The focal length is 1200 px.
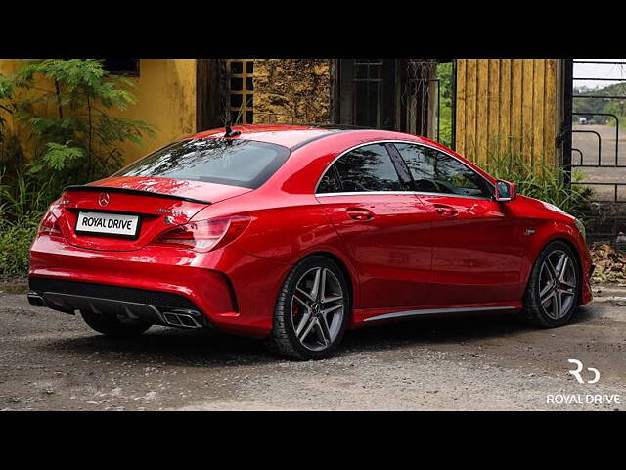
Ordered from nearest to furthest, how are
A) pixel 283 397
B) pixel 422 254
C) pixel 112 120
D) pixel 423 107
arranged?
pixel 283 397, pixel 422 254, pixel 112 120, pixel 423 107

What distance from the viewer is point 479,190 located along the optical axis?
9086 mm

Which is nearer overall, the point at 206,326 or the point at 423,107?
the point at 206,326

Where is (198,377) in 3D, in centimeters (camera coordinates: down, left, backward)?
(84, 68, -710)

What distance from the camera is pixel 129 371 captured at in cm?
726

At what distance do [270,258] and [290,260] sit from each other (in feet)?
0.52

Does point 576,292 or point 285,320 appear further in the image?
point 576,292

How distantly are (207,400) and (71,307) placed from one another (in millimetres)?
1516

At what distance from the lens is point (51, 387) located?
677 centimetres

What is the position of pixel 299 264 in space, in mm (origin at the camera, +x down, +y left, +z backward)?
(186, 82, -7480)

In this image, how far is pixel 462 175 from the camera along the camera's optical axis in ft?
29.5

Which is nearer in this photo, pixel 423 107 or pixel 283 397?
pixel 283 397

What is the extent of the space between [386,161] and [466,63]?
6274 millimetres

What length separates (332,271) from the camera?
7707 mm

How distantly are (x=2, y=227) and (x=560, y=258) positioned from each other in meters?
5.91

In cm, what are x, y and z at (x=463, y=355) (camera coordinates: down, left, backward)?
(81, -101, -806)

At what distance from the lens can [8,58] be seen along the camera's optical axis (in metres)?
13.2

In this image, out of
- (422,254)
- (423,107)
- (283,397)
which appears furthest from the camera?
(423,107)

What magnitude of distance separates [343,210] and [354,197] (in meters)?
0.20

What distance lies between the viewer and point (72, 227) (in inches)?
297

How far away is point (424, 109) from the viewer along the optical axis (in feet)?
61.4

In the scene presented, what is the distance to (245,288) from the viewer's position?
7191mm

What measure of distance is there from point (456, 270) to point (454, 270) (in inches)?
0.9
